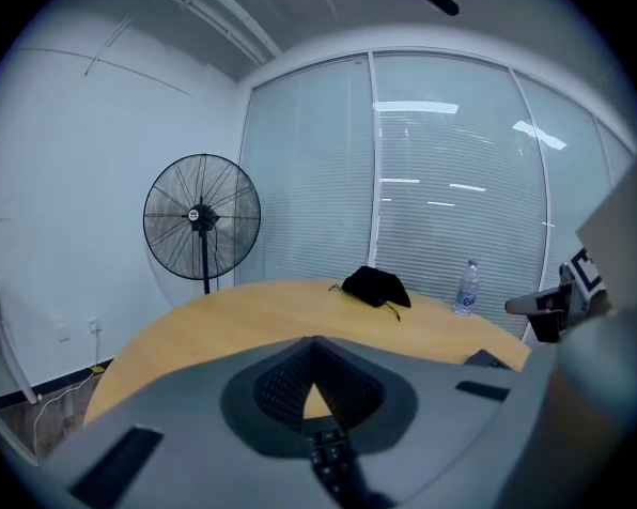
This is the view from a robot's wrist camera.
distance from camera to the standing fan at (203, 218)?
about 32.9 inches
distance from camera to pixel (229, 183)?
about 34.1 inches
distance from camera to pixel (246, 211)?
about 36.3 inches
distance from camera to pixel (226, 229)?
about 36.5 inches
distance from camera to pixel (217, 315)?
about 13.7 inches
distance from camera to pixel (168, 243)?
about 29.0 inches
